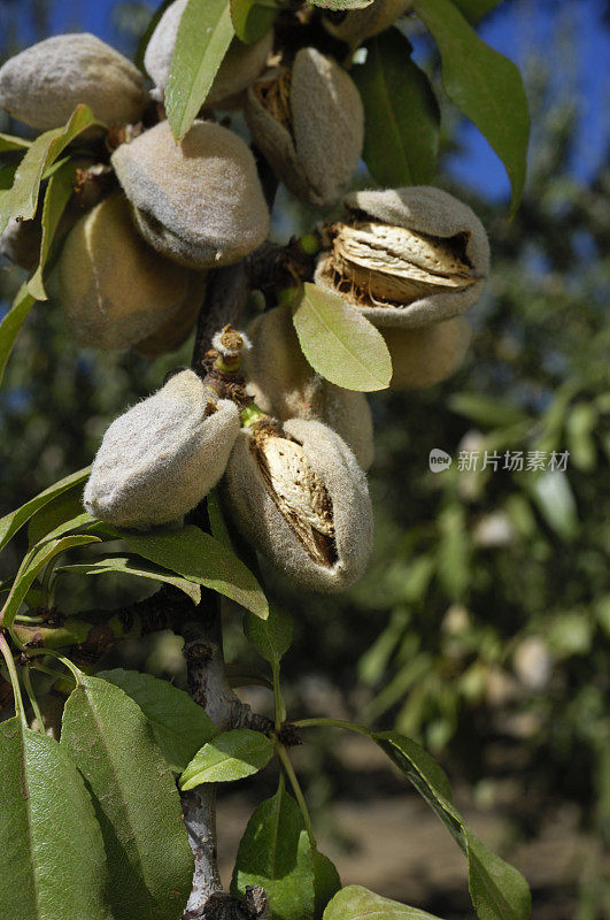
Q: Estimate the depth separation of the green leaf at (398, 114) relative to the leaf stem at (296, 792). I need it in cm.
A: 6.1cm
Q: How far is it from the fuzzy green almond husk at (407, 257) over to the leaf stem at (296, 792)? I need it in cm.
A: 12.4cm
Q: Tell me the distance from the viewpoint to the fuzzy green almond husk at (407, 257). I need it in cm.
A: 29.6cm
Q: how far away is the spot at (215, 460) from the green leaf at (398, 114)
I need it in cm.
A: 12.1cm
